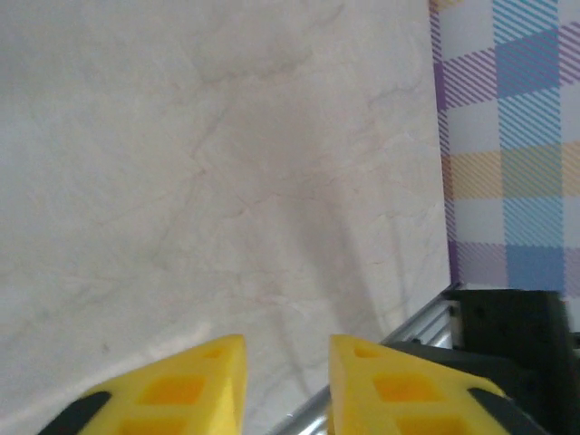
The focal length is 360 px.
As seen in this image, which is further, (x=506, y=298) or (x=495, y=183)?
(x=495, y=183)

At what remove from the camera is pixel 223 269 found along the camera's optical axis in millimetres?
333

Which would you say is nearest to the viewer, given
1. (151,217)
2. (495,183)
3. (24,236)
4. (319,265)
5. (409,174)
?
(24,236)

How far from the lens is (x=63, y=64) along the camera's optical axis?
0.242 m

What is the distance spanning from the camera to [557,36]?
0.541 metres

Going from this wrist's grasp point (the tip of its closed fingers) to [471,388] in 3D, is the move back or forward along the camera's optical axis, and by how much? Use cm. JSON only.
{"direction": "back", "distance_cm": 2.9}

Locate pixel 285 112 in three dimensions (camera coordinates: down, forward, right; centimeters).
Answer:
(-11.3, 38.1, 0.1)

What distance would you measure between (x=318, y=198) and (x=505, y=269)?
0.470 metres

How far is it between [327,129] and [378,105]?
0.120 meters

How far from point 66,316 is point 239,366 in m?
0.219

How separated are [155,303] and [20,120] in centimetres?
16.0

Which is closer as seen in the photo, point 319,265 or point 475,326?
point 475,326

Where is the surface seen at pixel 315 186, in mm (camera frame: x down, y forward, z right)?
(-38, 415, 36)

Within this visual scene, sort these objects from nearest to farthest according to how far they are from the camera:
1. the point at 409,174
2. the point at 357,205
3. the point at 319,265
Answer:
1. the point at 319,265
2. the point at 357,205
3. the point at 409,174

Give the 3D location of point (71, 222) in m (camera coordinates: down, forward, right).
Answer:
(0.003, 0.248, -0.150)

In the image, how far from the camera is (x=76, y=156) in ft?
0.816

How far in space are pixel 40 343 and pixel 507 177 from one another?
27.77 inches

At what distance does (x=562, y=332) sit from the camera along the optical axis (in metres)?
0.135

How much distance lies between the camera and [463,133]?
0.668 m

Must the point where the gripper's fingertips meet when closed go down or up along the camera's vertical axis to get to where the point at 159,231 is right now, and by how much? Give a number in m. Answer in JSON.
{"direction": "up", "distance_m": 0.025}

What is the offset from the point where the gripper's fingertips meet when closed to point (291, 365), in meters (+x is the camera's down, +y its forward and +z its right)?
(0.129, 0.303, 0.006)

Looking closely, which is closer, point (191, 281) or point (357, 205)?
point (191, 281)

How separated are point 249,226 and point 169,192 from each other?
3.48 inches

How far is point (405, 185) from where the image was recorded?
0.553 metres

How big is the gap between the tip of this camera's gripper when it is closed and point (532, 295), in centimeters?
10.7

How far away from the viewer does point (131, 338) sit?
0.278 meters

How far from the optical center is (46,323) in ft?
0.784
